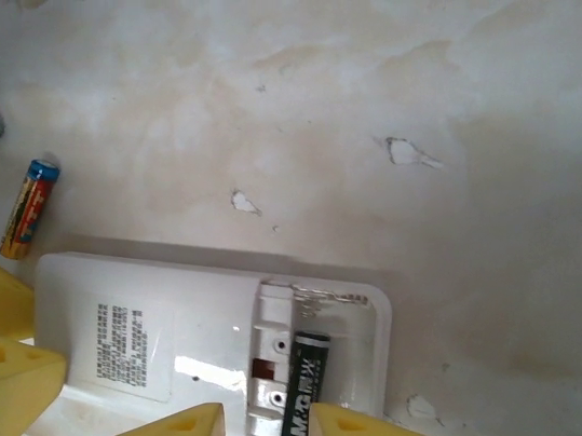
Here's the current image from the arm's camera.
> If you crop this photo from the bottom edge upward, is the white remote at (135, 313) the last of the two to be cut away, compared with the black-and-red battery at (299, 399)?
yes
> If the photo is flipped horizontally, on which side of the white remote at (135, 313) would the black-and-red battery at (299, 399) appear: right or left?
left
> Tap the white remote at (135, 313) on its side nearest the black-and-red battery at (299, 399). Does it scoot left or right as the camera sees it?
left
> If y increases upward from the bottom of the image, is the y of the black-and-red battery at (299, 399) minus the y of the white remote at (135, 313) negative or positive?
negative
